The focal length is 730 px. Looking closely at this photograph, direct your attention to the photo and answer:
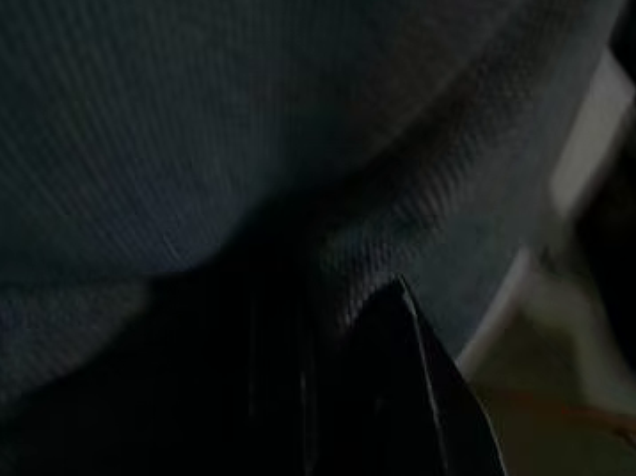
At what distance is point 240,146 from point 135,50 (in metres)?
0.018

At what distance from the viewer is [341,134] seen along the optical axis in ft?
0.251

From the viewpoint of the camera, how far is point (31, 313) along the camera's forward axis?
0.074 meters

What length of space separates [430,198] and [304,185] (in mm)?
15

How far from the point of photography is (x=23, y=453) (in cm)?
7.4

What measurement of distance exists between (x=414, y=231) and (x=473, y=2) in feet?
0.092

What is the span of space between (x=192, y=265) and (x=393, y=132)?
0.090ft

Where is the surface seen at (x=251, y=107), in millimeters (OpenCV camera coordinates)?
(-6, -12, 64)

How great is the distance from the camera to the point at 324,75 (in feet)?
0.211

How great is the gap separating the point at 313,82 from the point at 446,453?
0.036 meters

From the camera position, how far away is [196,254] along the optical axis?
82 millimetres

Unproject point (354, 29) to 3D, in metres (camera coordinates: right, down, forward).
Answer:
(0.003, -0.017, 0.060)

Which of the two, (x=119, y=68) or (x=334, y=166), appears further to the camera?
(x=334, y=166)

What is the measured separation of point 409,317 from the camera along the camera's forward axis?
78 millimetres

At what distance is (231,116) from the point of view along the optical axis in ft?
0.206

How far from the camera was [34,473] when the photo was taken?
74 millimetres

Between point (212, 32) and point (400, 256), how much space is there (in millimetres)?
38

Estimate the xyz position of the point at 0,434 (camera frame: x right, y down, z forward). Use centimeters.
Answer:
(-3.3, 2.1, 7.5)

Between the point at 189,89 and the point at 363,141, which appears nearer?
the point at 189,89

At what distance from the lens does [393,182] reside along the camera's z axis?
0.083 meters
